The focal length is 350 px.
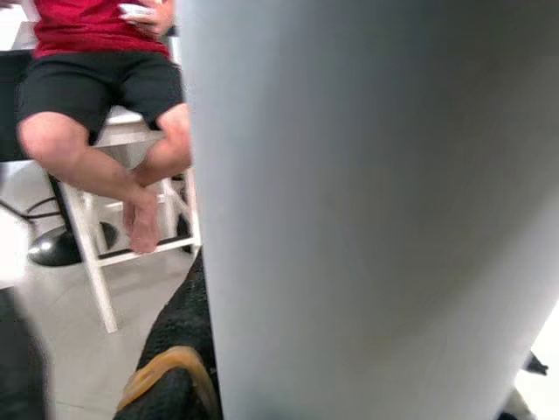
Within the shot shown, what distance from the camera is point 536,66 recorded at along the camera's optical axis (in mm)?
39

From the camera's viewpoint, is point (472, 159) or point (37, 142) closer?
point (472, 159)

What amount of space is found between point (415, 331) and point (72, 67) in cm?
103.7

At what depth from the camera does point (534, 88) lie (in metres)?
0.040

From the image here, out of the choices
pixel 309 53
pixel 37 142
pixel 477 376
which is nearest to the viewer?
pixel 309 53

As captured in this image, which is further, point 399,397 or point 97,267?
point 97,267

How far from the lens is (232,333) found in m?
0.061

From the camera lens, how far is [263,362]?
0.198 ft

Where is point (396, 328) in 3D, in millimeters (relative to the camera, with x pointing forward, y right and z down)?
(53, 18, 19)

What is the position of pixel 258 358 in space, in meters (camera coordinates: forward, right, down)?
(0.060, -0.003, 0.026)

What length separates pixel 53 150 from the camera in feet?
2.485

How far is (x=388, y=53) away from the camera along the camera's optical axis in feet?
0.127

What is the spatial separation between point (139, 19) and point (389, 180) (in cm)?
104.9

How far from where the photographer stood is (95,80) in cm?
88.7

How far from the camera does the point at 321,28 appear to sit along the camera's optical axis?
0.039 metres

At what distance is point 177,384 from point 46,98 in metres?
0.931

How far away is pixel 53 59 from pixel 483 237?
1063mm

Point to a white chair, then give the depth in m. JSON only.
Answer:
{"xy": [113, 130], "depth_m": 0.895}
